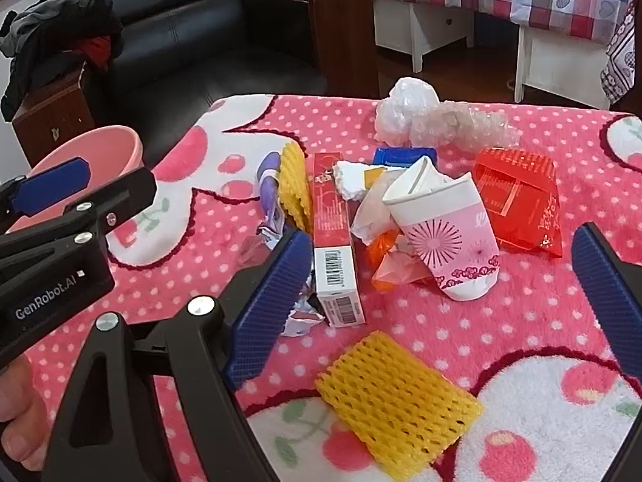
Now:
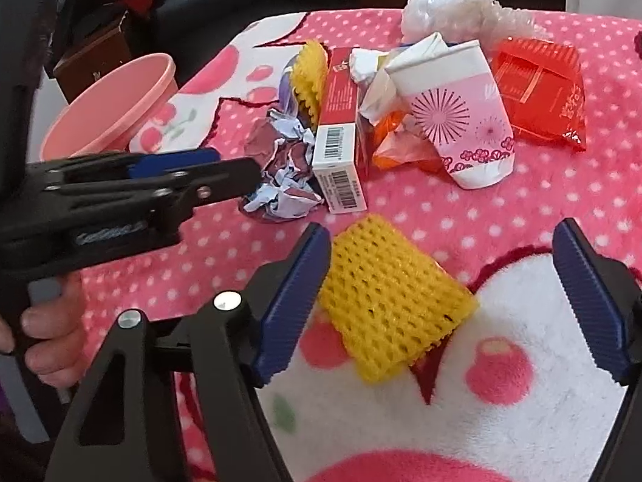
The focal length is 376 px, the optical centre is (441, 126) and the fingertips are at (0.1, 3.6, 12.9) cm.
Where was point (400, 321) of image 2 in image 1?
[418, 428]
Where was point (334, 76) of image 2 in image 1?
[320, 189]
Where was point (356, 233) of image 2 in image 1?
[362, 350]
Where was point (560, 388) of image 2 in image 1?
[560, 464]
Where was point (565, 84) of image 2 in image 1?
[542, 196]
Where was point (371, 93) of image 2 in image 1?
[363, 213]
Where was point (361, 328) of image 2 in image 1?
[383, 437]
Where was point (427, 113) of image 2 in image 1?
[422, 240]
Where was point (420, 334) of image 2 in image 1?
[437, 438]
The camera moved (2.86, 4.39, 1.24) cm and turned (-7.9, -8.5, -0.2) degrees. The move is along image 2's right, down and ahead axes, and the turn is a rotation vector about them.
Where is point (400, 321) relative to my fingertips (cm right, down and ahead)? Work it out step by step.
Same point in image 1: (418, 428)
Lens distortion: large, but it has little effect on this depth
Without the rotation = (418, 428) rotated by (7.9, 8.5, 0.2) degrees = (473, 351)
Shift in x = 473 - 400 = 73 px
Pixels from centre = 473 - 441 = 32 px
Depth = (focal length * move right - pixels from centre * move ahead) / shift = (376 * 2.86 - 32 * 1.24) / 73 = (1075.36 - 39.68) / 73 = 1035.68 / 73 = 14.2 cm
Right of the camera ≈ -1.7 cm
Down from the camera ≈ 8.2 cm
Offset = (right, down, depth) - fingertips = (-1.7, 8.2, 14.2) - (0.1, 3.6, 12.9) = (-1.8, 4.6, 1.3) cm
Between the fingers? no
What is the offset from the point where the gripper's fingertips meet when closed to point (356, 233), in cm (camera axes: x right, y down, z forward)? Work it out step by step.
Same point in image 1: (362, 350)
Lens distortion: too large to triangulate
Depth ≈ 18.8 cm
Right of the camera ≈ -4.5 cm
Down from the camera ≈ 5.6 cm
Offset = (right, down, depth) - fingertips = (-4.5, 5.6, 18.8) - (0.1, 3.6, 12.9) = (-4.6, 2.0, 5.9) cm
Between the fingers? no
